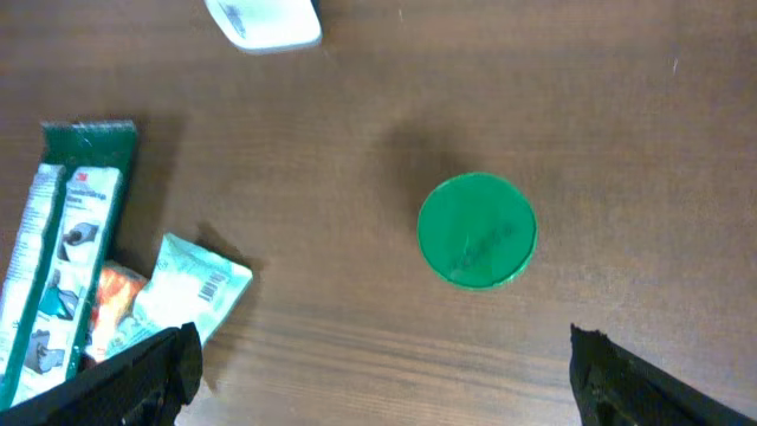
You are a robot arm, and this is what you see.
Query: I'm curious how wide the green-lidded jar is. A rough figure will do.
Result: 6 cm.
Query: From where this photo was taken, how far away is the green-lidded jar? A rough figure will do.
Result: 21 cm.
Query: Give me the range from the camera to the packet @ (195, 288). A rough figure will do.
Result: 31 cm.
